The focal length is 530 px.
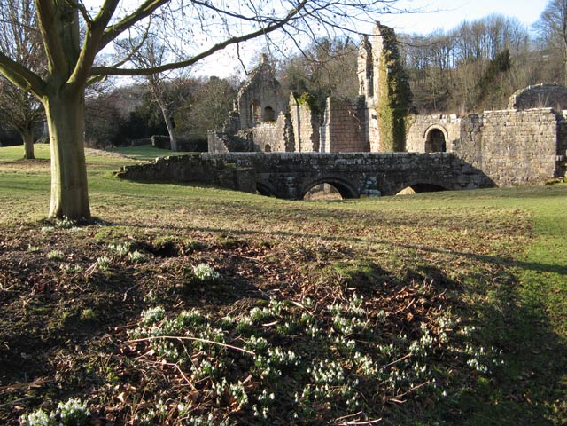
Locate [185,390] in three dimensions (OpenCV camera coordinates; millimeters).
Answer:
(-711, 1290, 3855)

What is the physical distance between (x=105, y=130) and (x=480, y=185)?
37.8 m

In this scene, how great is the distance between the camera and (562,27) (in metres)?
46.3

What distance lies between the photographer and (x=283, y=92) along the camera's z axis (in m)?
45.2

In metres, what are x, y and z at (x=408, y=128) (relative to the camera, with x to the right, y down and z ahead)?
(6.73, -4.54, 28.48)

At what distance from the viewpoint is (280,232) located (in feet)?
26.7

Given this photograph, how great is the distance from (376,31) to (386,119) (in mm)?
4800

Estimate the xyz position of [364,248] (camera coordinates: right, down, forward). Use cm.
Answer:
(108, 48, 707)

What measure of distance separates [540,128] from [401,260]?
19.0 meters

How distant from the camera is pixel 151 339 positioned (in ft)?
14.3

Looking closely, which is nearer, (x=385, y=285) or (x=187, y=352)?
(x=187, y=352)

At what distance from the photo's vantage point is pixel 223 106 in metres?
49.1

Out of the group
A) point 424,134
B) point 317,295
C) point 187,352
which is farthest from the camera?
point 424,134

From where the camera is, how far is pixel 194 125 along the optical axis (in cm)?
5066

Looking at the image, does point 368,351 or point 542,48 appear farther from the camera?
point 542,48

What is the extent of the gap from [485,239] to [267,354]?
541 centimetres

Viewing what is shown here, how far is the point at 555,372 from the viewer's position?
492cm

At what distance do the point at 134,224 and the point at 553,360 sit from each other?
570cm

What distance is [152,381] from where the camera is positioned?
3916mm

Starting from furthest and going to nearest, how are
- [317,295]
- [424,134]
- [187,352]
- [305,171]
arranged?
[424,134]
[305,171]
[317,295]
[187,352]

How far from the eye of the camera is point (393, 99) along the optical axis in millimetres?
28969

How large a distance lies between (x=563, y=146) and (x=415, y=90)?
91.5 ft

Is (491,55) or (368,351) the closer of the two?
(368,351)
